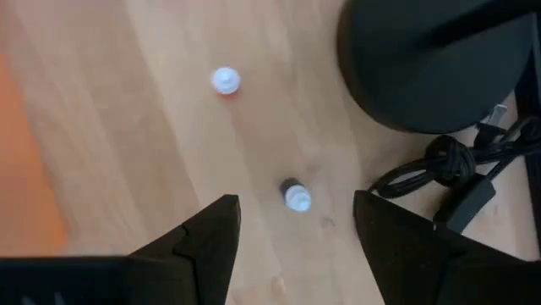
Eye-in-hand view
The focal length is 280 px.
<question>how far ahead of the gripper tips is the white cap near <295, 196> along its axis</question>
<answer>Something like 7.3 cm.</answer>
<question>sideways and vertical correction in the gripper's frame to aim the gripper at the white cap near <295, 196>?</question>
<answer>Move the gripper 0.6 cm to the right and 4.0 cm down.</answer>
